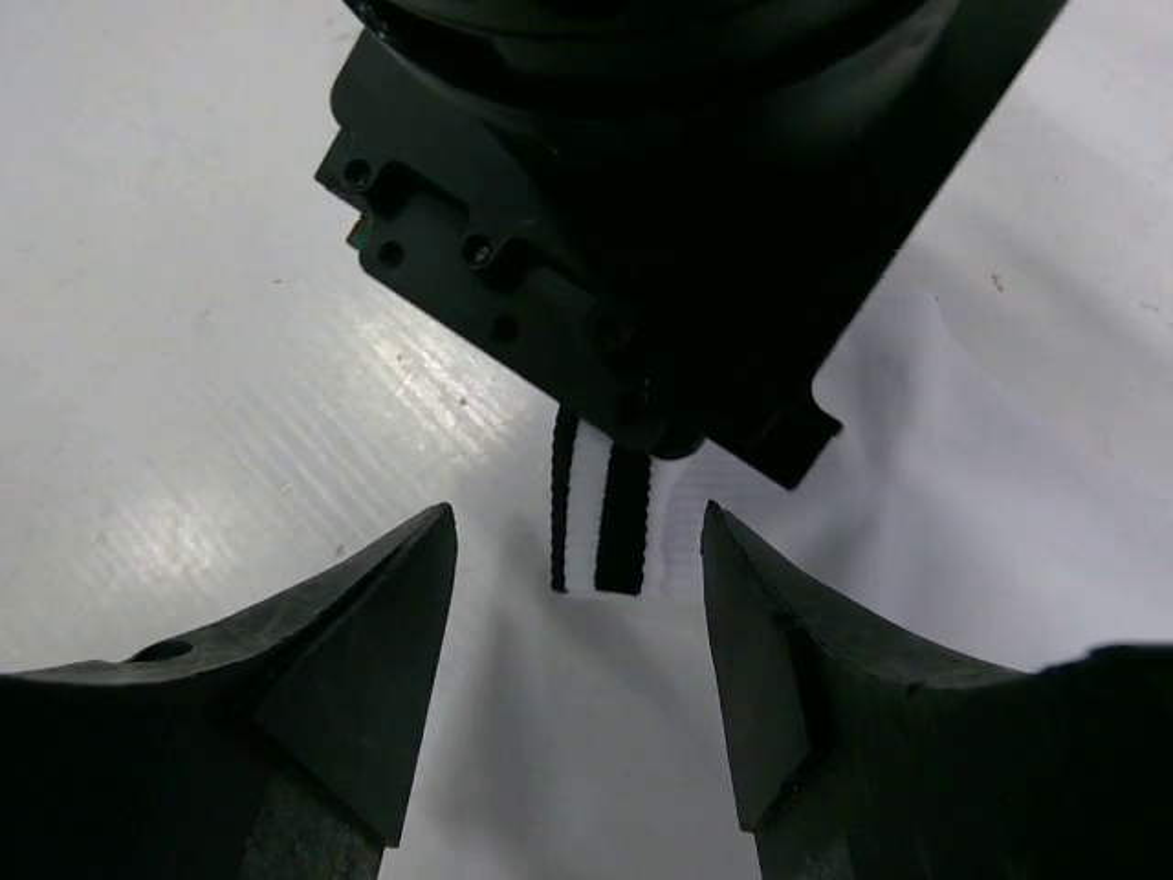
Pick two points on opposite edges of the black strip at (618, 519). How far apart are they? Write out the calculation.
Real span ≈ 1.1 cm
Edge pixels: (602, 518), (645, 522)
Span in pixels = √((645 - 602)² + (522 - 518)²) = 43 px
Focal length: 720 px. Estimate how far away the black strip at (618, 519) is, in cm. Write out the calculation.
Distance from the camera = focal length · real span / span in pixels = 720 · 1.1 / 43 = 18.4 cm
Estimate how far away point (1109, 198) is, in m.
0.234
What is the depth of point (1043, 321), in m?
0.220
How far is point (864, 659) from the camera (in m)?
0.073
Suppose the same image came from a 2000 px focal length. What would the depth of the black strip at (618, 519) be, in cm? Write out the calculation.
Distance from the camera = focal length · real span / span in pixels = 2000 · 1.1 / 43 = 51.2 cm
